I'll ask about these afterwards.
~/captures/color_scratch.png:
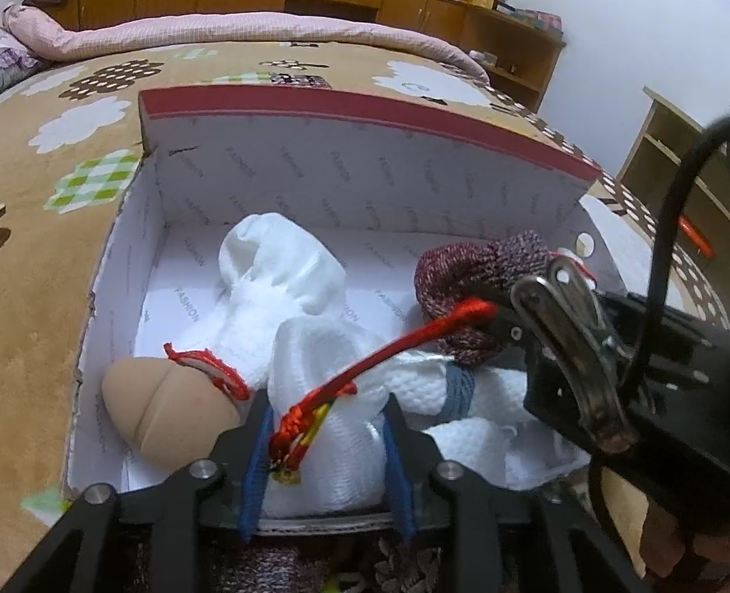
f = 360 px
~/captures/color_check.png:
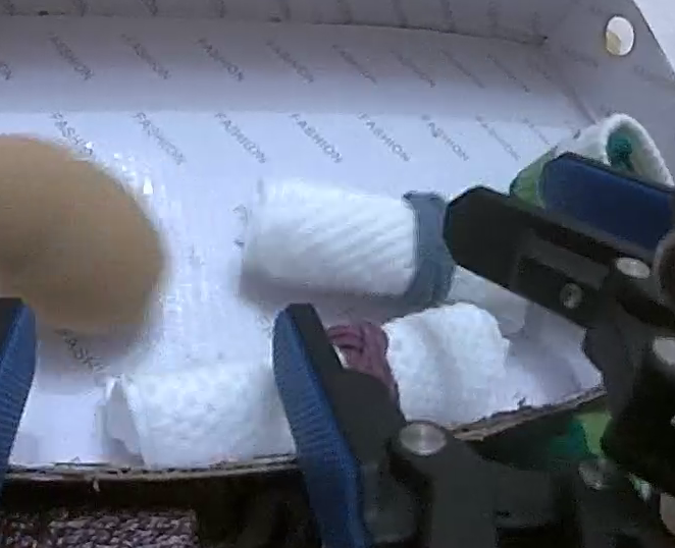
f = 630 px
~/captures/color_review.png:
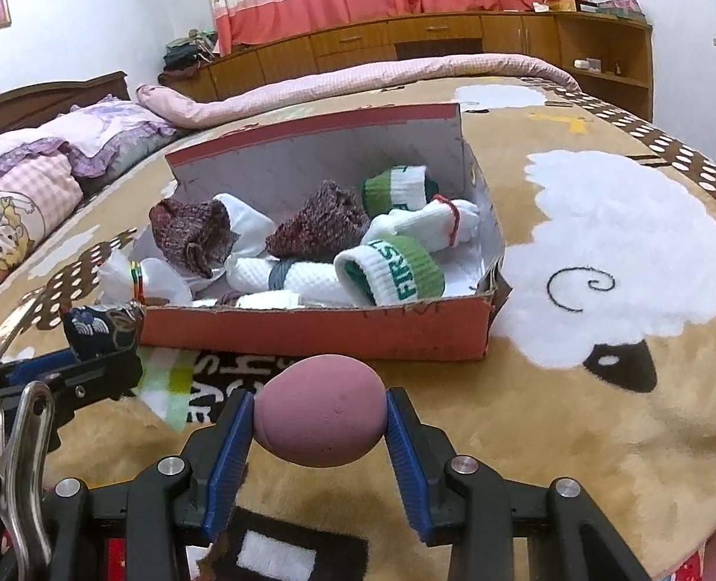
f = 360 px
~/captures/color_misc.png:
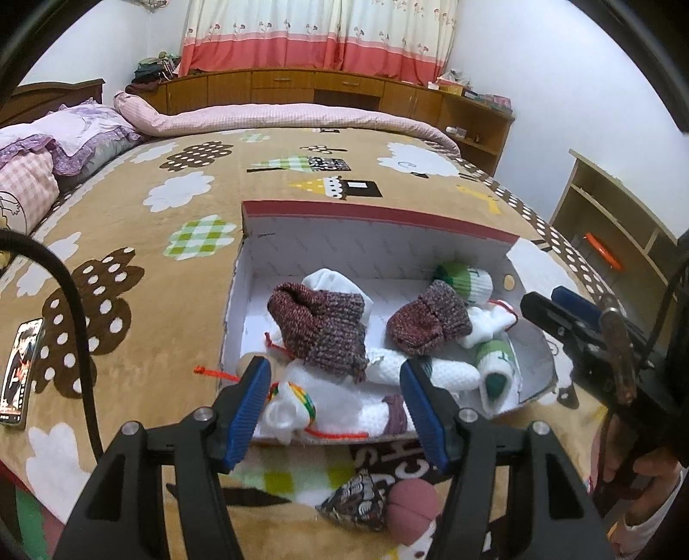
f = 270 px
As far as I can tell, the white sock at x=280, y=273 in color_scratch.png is 144 millimetres from the camera.
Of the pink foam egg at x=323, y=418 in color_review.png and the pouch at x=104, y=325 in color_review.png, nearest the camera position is the pink foam egg.
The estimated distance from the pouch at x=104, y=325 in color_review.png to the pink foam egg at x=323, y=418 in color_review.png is 116 millimetres.
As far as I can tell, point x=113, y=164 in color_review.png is 905 millimetres from the camera.
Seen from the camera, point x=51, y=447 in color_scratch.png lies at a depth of 103 millimetres.
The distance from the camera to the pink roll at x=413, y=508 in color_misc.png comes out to 125 millimetres.
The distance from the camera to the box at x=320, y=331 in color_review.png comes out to 189 millimetres.
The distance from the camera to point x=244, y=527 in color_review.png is 142 millimetres.
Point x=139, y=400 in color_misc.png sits 169 millimetres from the camera.
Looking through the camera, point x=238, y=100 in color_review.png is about 1173 millimetres away.
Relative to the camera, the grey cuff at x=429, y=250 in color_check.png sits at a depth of 173 millimetres.
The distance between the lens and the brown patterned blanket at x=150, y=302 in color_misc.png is 235 millimetres.
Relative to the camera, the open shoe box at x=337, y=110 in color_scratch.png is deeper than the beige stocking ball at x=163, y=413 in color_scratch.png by 55 millimetres.
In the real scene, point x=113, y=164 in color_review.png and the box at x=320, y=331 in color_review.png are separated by 1125 millimetres, point to point.
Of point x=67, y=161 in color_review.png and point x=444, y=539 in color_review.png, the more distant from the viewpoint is point x=67, y=161 in color_review.png.
